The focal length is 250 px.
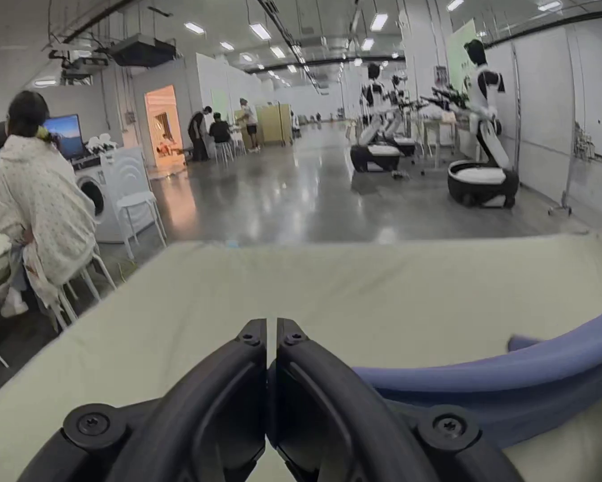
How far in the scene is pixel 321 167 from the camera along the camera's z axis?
4.165 m

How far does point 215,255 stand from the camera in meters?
0.769

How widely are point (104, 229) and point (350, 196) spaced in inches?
99.50

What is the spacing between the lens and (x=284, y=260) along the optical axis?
713 millimetres

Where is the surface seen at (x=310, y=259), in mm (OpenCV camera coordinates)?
(26, 53, 711)

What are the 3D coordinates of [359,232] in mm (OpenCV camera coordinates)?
(445, -56, 1895)

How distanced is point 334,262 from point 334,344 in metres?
0.285

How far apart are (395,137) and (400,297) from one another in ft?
15.901

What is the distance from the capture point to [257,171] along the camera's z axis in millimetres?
4303

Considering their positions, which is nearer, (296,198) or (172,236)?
(172,236)

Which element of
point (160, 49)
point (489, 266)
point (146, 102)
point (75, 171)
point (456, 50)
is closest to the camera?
point (489, 266)

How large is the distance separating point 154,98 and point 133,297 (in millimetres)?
7669

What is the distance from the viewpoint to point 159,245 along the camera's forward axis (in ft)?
6.268

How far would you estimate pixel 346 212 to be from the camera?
7.533 feet

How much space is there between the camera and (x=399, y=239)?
174.3cm

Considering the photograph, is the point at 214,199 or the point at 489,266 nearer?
the point at 489,266

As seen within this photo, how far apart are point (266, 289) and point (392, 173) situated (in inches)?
119.70

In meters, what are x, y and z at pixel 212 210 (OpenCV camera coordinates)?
(-0.986, -0.337, 2.706)

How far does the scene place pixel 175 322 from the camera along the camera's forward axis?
1.618 feet

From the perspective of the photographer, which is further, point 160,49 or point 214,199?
point 160,49

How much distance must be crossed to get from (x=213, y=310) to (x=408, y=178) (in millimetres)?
3172

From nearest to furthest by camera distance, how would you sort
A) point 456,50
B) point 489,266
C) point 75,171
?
point 489,266 < point 75,171 < point 456,50

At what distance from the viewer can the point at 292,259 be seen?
716 mm
